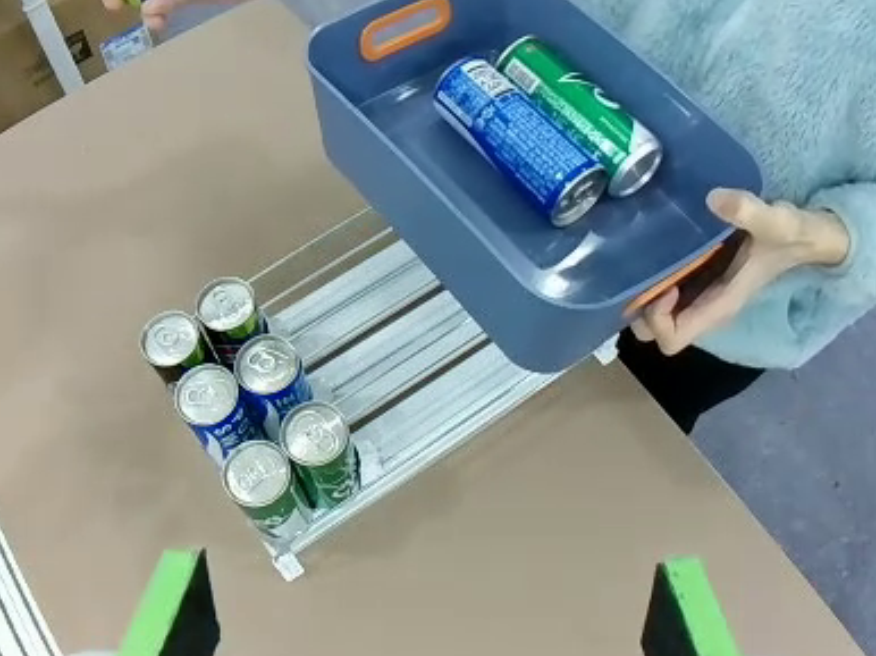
<question>What does the blue can @ x=475, y=98 measure across? Round it.</question>
<answer>About 0.05 m</answer>
<question>Estimate the camera's range to the green can @ x=611, y=135. Round it.</question>
<answer>About 0.52 m</answer>
<question>Can you estimate how long the blue can @ x=475, y=98 is? Round it.</question>
<answer>About 0.14 m</answer>
